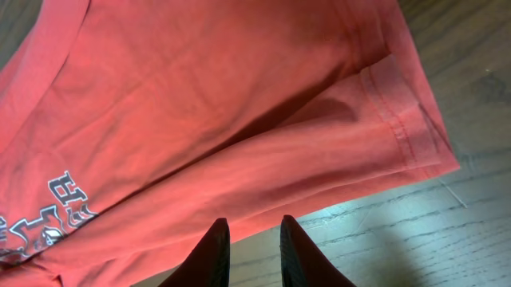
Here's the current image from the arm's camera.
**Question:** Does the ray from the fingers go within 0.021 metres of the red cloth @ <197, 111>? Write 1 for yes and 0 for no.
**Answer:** 0

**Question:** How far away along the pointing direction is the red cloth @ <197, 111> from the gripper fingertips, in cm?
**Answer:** 12.8 centimetres

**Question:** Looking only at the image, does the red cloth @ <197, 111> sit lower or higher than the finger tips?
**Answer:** higher

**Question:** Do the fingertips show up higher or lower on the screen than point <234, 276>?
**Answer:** higher

